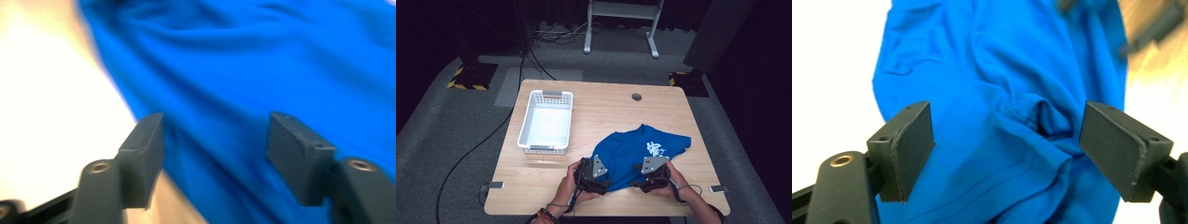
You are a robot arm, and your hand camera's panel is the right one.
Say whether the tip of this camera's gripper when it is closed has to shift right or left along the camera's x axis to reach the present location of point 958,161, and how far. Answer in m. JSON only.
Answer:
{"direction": "left", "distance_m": 0.027}

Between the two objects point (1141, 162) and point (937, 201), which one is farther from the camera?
point (937, 201)

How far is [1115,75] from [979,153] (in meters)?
0.101

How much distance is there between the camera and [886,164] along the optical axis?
6.7 centimetres

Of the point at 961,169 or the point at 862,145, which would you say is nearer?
the point at 961,169

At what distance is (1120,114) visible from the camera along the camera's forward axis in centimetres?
8.1

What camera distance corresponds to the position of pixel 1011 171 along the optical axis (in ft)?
0.348

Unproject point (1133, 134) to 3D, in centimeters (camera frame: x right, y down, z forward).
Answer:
(4.8, 0.8, 6.8)

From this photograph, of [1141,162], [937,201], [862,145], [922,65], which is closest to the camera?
[1141,162]

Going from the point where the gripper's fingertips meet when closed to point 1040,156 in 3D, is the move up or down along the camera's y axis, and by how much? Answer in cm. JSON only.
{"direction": "down", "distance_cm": 2.1}

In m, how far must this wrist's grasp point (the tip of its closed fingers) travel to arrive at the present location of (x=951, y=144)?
0.037

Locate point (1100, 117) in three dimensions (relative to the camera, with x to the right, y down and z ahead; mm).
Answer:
(45, 2, 83)

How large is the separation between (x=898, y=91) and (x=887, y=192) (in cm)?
9.6

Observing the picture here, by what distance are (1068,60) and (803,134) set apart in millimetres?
198

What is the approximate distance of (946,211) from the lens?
0.332ft

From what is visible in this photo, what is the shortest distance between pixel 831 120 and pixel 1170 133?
0.765 feet

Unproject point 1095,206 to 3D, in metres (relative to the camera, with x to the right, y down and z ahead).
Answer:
(0.050, 0.045, 0.095)

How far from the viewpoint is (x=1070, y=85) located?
0.130 metres

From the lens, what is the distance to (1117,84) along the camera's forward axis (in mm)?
128

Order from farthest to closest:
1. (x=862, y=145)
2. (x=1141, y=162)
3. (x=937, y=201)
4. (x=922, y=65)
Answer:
(x=922, y=65)
(x=862, y=145)
(x=937, y=201)
(x=1141, y=162)

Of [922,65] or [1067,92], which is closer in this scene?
[1067,92]

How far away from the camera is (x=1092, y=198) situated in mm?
96

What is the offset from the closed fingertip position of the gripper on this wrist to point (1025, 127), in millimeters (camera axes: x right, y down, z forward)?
(10, 7, 2)

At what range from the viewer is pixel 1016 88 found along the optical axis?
135mm

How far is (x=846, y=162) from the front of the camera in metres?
0.062

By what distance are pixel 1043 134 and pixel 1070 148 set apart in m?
0.017

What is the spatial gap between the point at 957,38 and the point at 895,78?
5.9cm
